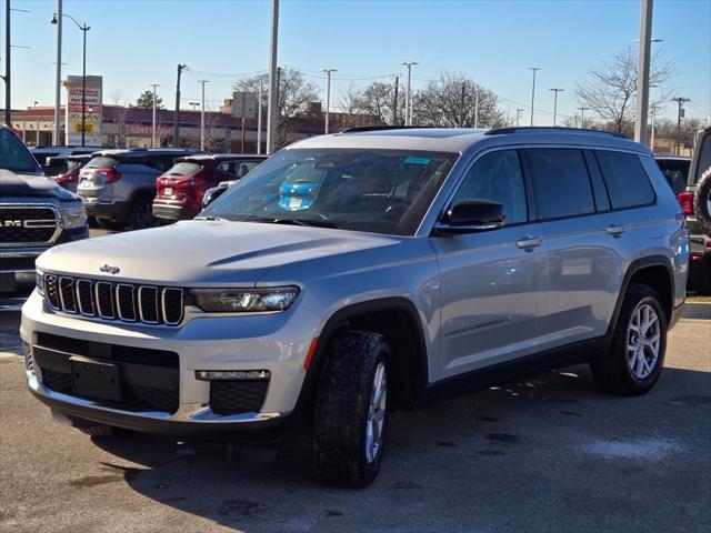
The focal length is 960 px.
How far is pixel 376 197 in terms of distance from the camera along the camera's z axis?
5.46 metres

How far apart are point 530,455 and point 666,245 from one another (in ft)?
8.39

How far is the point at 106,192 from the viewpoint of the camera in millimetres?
19219

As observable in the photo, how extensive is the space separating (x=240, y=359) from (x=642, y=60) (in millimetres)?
10748

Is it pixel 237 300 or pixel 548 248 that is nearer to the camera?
pixel 237 300

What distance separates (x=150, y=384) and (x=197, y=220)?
1.67 meters

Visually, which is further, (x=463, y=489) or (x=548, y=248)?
(x=548, y=248)

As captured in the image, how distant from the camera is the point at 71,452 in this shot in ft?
17.3

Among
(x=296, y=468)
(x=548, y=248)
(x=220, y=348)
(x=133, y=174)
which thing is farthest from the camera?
(x=133, y=174)

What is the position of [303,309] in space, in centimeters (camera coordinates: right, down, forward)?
(-23, 19, 435)

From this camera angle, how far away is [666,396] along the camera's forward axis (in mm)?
7133

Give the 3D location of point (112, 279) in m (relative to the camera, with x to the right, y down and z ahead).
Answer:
(-1.13, 0.06, 4.48)

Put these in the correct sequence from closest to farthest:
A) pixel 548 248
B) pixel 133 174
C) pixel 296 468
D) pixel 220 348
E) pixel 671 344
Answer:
pixel 220 348
pixel 296 468
pixel 548 248
pixel 671 344
pixel 133 174

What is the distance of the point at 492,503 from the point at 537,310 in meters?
1.63

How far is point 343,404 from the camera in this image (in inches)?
177

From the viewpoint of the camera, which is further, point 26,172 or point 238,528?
point 26,172

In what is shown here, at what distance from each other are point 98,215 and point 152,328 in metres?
15.5

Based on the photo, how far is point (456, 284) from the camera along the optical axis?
5.24m

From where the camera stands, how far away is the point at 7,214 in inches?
351

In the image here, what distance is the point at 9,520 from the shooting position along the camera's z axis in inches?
168

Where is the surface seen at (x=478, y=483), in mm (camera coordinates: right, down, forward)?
(632, 1118, 4949)

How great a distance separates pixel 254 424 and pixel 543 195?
2.78 m

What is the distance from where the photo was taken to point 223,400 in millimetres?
4301
